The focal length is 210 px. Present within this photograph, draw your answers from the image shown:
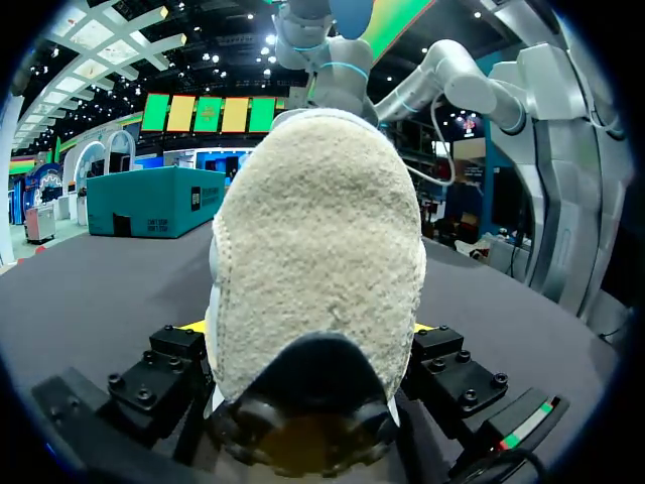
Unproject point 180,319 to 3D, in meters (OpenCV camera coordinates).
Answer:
(-0.111, 0.066, 0.143)

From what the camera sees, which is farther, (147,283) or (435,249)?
(435,249)

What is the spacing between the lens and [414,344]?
0.236 ft

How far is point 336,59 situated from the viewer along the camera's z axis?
29.0cm

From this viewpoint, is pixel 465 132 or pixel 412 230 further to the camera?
pixel 465 132

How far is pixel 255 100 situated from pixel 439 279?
18.885ft

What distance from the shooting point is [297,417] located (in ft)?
0.136

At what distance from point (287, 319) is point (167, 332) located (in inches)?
2.35

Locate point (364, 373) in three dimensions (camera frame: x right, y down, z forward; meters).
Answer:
(0.013, 0.036, 0.048)

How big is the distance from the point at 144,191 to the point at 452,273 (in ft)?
1.874

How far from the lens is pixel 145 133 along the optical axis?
3.607 m

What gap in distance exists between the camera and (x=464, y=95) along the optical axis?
0.306 metres

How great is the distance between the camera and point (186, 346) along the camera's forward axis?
6.1cm

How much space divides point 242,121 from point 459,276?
5503 millimetres

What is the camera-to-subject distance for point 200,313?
6.15 inches

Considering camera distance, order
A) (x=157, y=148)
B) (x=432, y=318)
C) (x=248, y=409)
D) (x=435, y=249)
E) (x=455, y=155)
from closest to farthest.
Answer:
(x=248, y=409) → (x=432, y=318) → (x=435, y=249) → (x=455, y=155) → (x=157, y=148)

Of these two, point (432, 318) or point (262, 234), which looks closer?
point (262, 234)

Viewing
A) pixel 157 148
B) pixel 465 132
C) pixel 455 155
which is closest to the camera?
pixel 465 132

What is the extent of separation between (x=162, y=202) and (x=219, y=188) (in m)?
0.289

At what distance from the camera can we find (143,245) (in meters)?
0.300

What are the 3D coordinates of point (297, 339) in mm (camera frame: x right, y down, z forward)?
(-4, 25, 49)

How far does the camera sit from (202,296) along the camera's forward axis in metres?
0.182

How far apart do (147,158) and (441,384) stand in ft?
19.980
